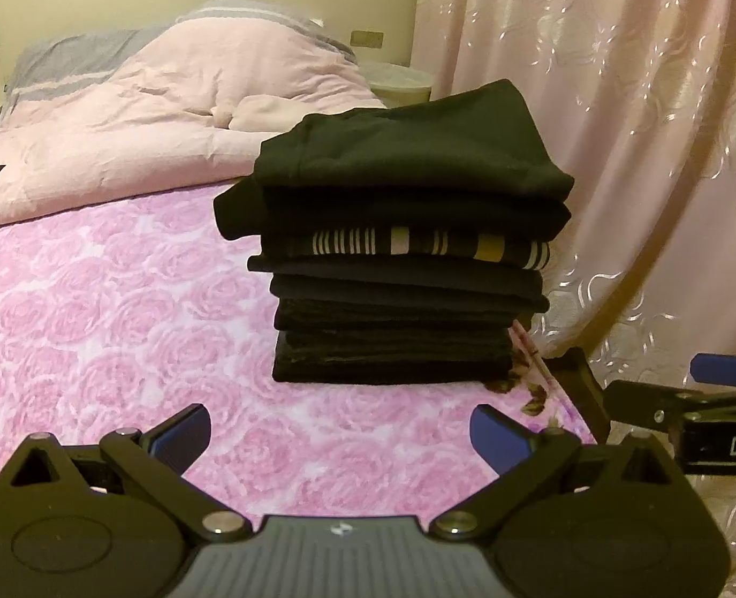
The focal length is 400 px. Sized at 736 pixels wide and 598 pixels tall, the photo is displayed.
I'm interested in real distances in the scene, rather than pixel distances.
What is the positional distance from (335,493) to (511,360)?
320mm

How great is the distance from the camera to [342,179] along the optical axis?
1.149 ft

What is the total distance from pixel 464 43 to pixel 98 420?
1653 mm

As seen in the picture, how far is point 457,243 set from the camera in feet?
1.29

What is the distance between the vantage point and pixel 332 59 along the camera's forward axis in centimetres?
114.9

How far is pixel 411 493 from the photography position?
1.499ft

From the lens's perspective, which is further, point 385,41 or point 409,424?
point 385,41

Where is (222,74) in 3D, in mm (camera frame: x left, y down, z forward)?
(403, -650, 943)

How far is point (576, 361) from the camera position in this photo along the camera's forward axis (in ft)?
3.79

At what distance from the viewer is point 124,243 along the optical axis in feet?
2.39

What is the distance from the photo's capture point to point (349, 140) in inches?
15.18

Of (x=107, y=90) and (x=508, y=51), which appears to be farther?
(x=508, y=51)

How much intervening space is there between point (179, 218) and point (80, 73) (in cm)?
104.5

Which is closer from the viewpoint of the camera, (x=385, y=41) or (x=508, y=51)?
(x=508, y=51)

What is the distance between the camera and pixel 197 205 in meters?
0.84

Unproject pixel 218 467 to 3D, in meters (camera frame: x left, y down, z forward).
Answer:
(0.196, 0.221, 0.459)

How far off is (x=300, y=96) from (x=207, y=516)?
1.18 m

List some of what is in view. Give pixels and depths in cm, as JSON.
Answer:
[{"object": "pink rose-patterned bed", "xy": [107, 334], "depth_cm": 56.8}, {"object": "pink duvet", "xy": [177, 119], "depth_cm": 89.2}]
